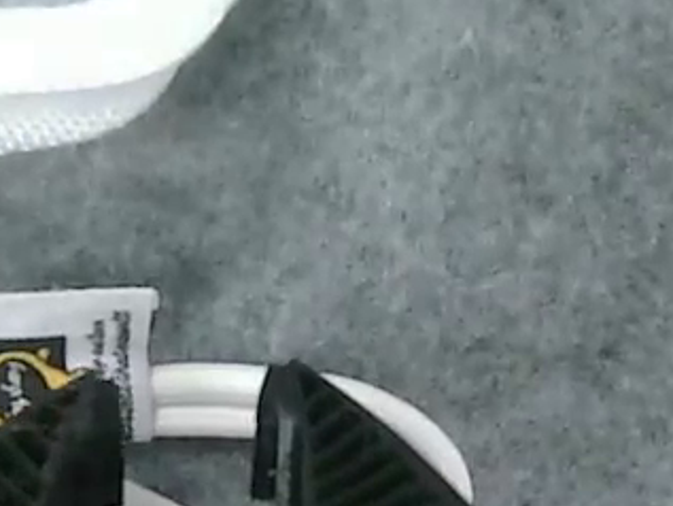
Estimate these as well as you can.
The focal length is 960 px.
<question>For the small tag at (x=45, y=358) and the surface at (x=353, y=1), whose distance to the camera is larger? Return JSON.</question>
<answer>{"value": "surface at (x=353, y=1)"}</answer>
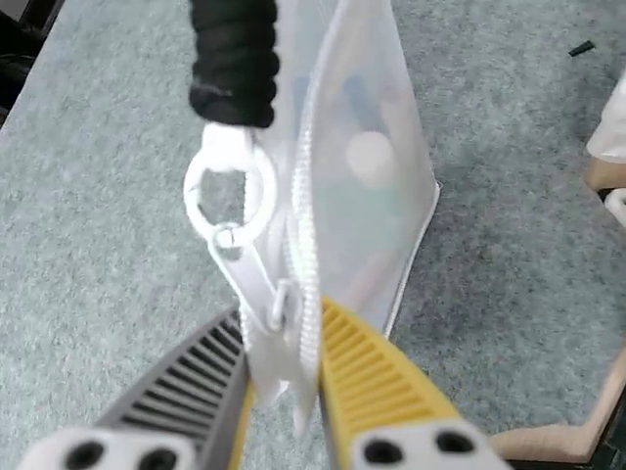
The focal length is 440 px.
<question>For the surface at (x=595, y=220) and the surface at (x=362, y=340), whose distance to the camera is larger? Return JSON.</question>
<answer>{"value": "surface at (x=595, y=220)"}</answer>
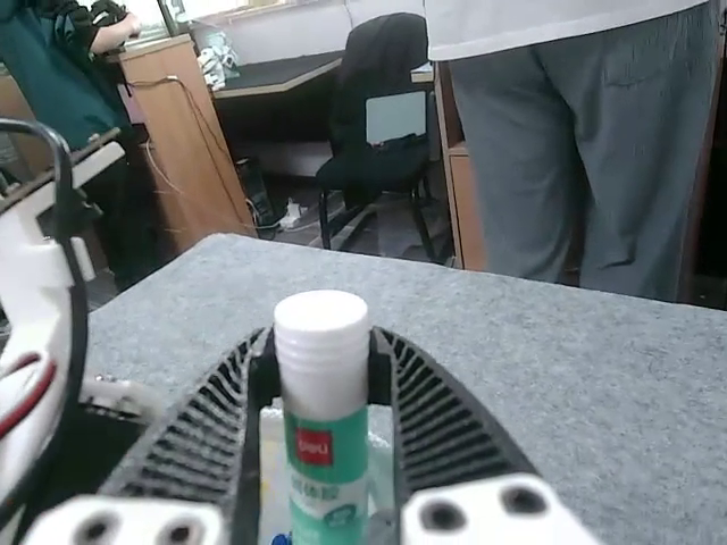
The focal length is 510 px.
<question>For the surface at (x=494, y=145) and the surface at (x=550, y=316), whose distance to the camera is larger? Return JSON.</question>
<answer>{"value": "surface at (x=494, y=145)"}</answer>
